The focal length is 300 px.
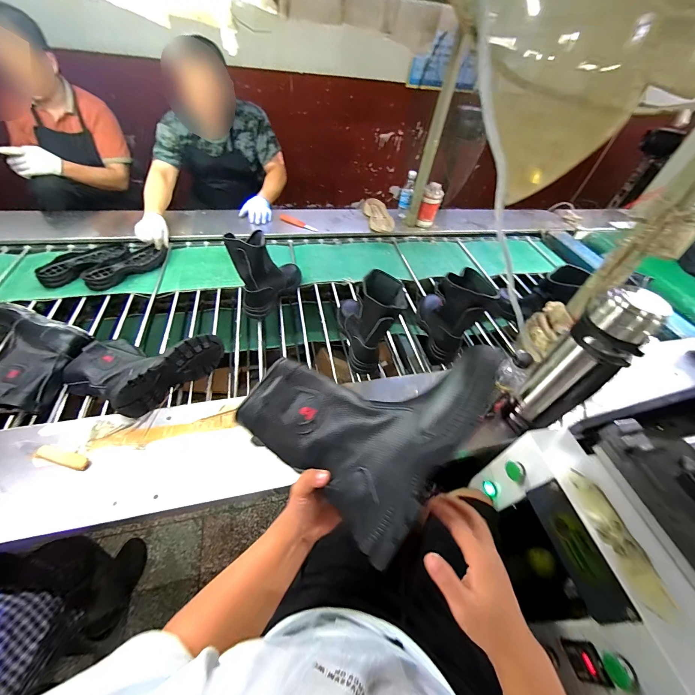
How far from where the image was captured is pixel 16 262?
103.7 cm

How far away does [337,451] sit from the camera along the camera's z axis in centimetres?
39.5

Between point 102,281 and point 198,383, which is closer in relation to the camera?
point 102,281

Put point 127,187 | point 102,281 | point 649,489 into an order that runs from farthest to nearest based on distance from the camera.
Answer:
point 127,187, point 102,281, point 649,489

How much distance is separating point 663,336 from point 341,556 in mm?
1496

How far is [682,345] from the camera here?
1.172m

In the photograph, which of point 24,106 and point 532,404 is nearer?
point 532,404

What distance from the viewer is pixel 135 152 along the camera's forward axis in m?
1.653

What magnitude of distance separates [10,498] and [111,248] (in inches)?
34.53

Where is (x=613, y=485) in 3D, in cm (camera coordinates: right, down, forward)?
(50.8, 26.2, 57.6)

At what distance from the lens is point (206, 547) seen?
114.0 cm

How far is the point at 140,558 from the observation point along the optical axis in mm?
1076

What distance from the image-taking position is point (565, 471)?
0.575m

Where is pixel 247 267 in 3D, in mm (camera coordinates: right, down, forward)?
(-291, -233, 878)

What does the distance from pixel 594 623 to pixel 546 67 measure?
2.730ft

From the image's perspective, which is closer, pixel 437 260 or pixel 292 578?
pixel 292 578

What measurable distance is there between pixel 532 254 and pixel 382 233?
812mm

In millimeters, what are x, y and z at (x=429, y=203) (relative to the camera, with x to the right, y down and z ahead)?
(386, -676, 1415)

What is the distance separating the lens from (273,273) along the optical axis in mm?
994

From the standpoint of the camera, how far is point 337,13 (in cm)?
96.5

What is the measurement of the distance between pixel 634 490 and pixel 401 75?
274.0 centimetres

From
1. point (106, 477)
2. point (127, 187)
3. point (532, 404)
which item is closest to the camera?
point (106, 477)

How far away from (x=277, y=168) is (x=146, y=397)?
127.9cm
